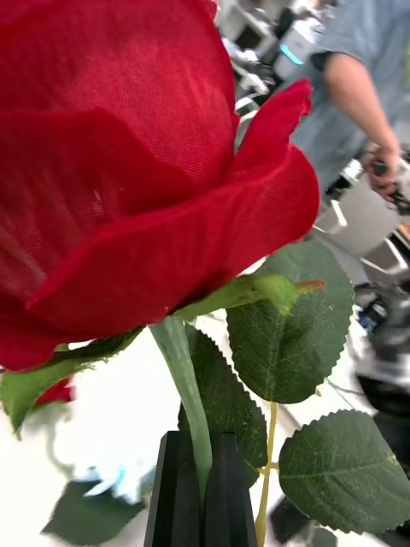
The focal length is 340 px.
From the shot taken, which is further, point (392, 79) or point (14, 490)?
point (392, 79)

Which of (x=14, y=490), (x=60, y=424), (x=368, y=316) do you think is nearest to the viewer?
(x=14, y=490)

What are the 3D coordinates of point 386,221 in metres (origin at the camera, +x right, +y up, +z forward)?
(1.127, 0.320, 2.048)

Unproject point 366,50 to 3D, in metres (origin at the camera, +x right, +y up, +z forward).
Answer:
(0.472, 0.647, 0.960)

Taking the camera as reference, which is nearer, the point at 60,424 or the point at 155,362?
the point at 60,424

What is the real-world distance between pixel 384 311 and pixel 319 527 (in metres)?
0.764

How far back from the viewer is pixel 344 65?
0.961 m

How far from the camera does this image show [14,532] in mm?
327

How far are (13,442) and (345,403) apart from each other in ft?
2.117

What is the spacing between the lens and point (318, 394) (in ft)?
2.306

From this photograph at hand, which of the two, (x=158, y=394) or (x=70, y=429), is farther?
(x=158, y=394)

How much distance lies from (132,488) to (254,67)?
2.195 metres

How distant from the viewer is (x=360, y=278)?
2001 millimetres

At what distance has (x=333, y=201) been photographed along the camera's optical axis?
1.856 m

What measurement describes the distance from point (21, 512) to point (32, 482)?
0.026 m

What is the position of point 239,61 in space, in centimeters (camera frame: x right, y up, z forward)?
(21.4, 125.8, 196.2)

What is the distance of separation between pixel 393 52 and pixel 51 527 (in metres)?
1.377

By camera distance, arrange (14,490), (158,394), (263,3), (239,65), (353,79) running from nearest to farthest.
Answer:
(14,490), (158,394), (353,79), (239,65), (263,3)

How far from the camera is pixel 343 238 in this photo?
2086 millimetres

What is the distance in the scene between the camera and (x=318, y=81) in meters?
1.079

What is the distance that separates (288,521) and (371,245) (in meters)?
1.966

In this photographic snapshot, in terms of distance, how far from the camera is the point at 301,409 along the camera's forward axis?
61.7cm

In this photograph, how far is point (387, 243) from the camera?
2.137 metres
